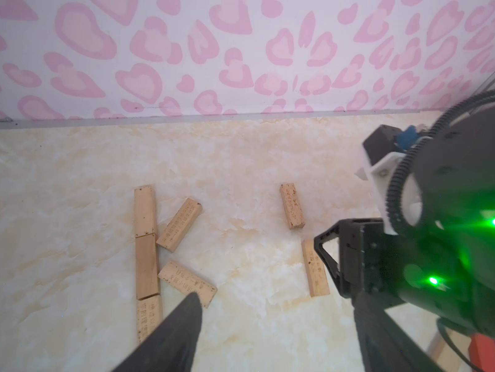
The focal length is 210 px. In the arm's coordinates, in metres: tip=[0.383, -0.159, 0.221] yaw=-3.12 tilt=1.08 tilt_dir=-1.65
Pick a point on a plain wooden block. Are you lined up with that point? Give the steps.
Plain wooden block: at (170, 239)
Going straight down, the gripper lands at: (249, 325)
Error right in the picture: about -0.120 m
Error up in the picture: about 0.096 m
Picture right, in the arm's axes = (cos(yaw), sin(yaw)) = (cos(-3.12), sin(-3.12)) = (-1.000, -0.022)
Picture up, in the arm's axes = (-sin(yaw), cos(yaw)) = (0.022, -1.000)
Move = error right * picture right + error up * picture up = -0.120 * (-1.000, -0.022) + 0.096 * (0.022, -1.000) = (0.122, -0.093) m
Target = tip + move = (0.383, -0.159) + (0.122, -0.093) = (0.505, -0.252) m
Length of the move = sqrt(0.122^2 + (-0.093)^2) = 0.153 m
Lined up (within 0.02 m)? 0.153 >= 0.02, so no
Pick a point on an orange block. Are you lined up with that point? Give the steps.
Orange block: at (483, 347)
Going straight down, the gripper lands at: (249, 325)
Error right in the picture: about 0.321 m
Error up in the picture: about -0.026 m
Picture right, in the arm's axes = (cos(yaw), sin(yaw)) = (cos(-3.12), sin(-3.12)) = (-1.000, -0.022)
Picture up, in the arm's axes = (-sin(yaw), cos(yaw)) = (0.022, -1.000)
Move = error right * picture right + error up * picture up = 0.321 * (-1.000, -0.022) + (-0.026) * (0.022, -1.000) = (-0.322, 0.019) m
Target = tip + move = (0.383, -0.159) + (-0.322, 0.019) = (0.061, -0.140) m
Length of the move = sqrt((-0.322)^2 + 0.019^2) = 0.323 m
Lined up (within 0.02 m)? 0.323 >= 0.02, so no
